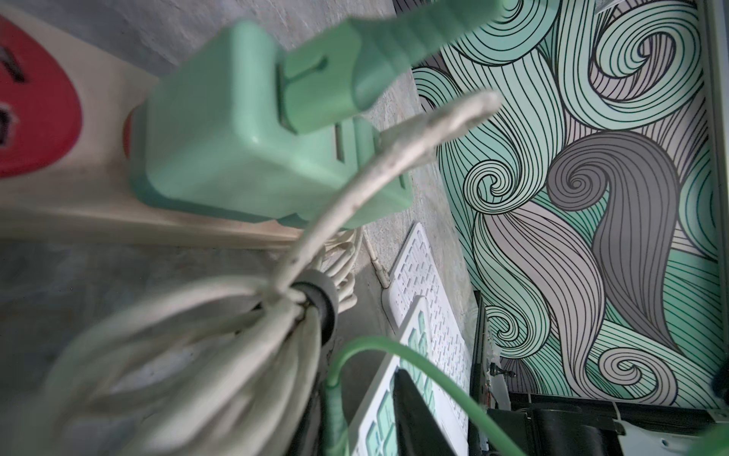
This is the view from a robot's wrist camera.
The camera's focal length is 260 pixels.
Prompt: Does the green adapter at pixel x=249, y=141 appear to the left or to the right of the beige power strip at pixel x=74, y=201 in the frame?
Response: right

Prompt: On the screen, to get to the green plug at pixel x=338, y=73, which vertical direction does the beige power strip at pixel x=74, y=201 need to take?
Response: up

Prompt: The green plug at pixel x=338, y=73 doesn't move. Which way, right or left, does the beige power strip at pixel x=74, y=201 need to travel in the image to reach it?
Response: right

